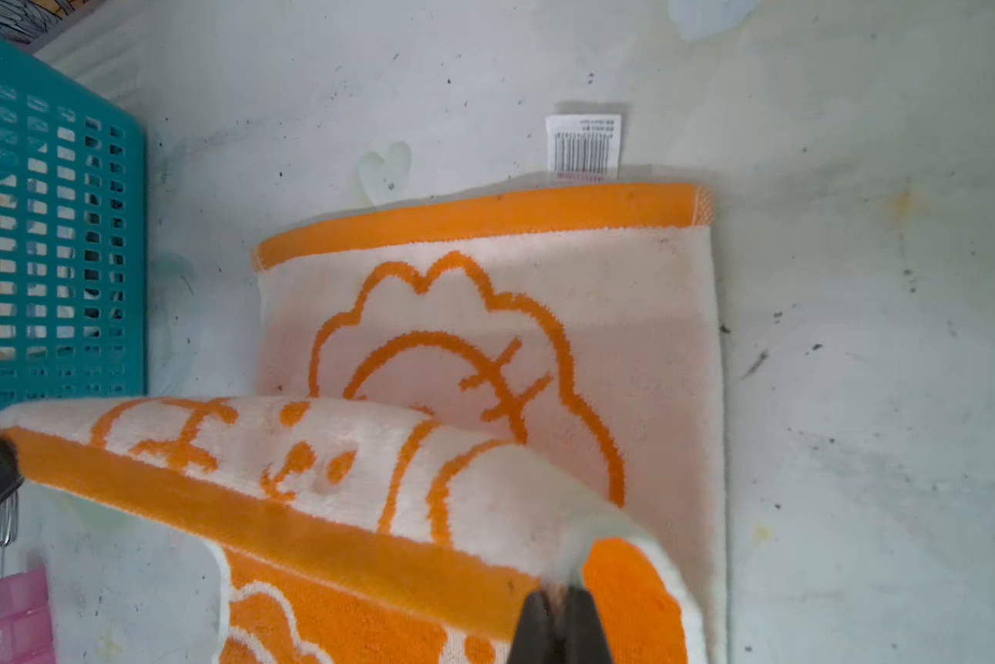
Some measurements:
Quick check: width of the barcode label at 581,136?
(A) 29 mm
(B) 14 mm
Answer:
(A) 29 mm
Figure out whether the towel or the barcode label at 581,136 is nearer the camera.
(A) the barcode label
(B) the towel
Answer:
(B) the towel
